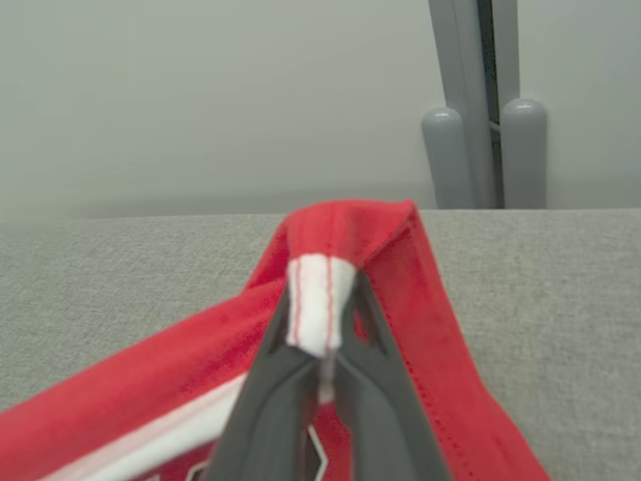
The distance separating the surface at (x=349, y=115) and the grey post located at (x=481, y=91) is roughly 4.9 in.
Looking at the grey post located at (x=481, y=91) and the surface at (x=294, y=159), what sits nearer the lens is the grey post located at (x=481, y=91).
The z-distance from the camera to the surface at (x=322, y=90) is 19.1 in.
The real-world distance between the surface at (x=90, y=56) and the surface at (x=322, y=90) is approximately 10.1 in.
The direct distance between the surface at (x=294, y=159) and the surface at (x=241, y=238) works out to 11.7 in.
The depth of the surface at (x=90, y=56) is 21.2 in.
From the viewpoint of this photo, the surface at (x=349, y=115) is 19.6 in away.
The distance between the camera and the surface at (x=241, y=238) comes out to 11.0 in.
